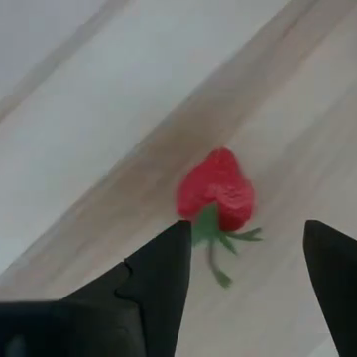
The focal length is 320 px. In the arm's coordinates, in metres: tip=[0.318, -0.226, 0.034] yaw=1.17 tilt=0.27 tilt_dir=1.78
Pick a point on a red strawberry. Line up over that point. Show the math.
Red strawberry: at (217, 193)
Where the gripper would land: (238, 222)
Offset right in the picture ≈ -0.009 m
Offset up in the picture ≈ 0.013 m
Picture right, in the arm's axes = (cos(yaw), sin(yaw)) = (cos(1.17), sin(1.17)) = (0.390, 0.921)
Picture up, in the arm's axes = (-sin(yaw), cos(yaw)) = (-0.921, 0.390)
Move = offset right × picture right + offset up × picture up = -0.009 × (0.390, 0.921) + 0.013 × (-0.921, 0.390) = (-0.015, -0.003) m
New position = tip + move = (0.318, -0.226) + (-0.015, -0.003) = (0.303, -0.229) m
Distance to move = √((-0.015)² + (-0.003)²) = 0.015 m
Lined up to begin with (within 0.02 m)? 0.015 < 0.02, so yes
